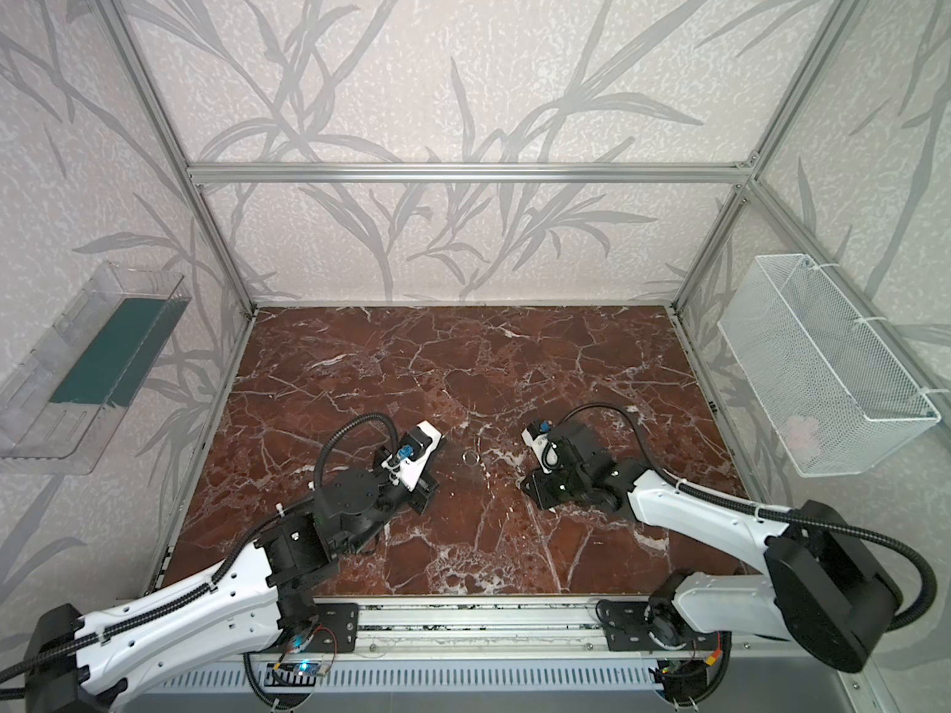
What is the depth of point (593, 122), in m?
0.910
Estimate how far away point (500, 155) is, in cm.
96.2
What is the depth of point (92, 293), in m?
0.732
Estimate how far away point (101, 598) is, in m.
0.750
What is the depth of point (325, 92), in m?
0.862
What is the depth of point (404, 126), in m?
0.910
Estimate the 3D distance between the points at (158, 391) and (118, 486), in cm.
18.9
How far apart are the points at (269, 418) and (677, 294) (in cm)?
110.7
